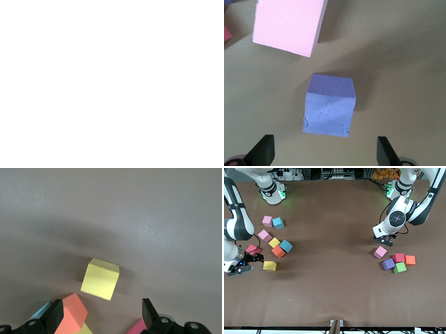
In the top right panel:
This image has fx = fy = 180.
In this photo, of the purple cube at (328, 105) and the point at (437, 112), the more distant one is the point at (437, 112).
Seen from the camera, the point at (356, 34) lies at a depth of 23.2cm.
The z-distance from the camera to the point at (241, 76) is 26.0cm.
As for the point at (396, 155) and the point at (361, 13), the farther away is the point at (361, 13).
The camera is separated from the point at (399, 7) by 21.6cm.
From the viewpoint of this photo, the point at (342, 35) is 23.2cm away.
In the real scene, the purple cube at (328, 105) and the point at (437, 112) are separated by 19.1cm, point to point.
